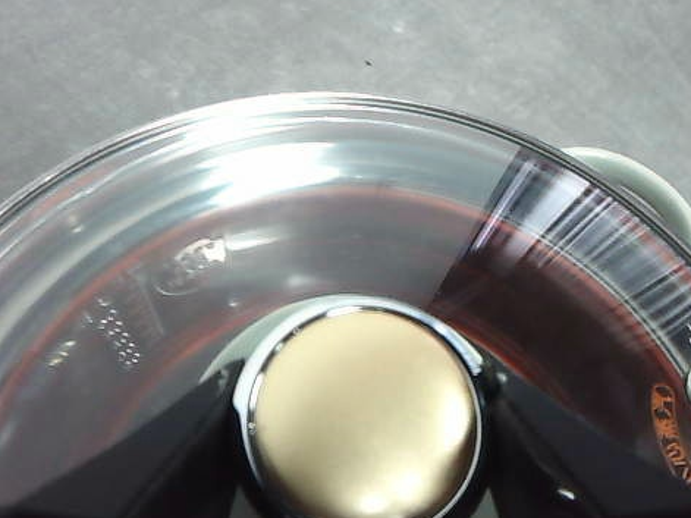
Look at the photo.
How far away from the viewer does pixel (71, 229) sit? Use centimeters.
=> 18.1 centimeters
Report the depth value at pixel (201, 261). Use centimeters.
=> 19.1 centimeters
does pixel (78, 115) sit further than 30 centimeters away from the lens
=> yep
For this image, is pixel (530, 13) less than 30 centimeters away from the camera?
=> nope
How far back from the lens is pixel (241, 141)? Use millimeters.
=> 196 millimeters
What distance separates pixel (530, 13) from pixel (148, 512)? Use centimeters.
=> 44.6 centimeters
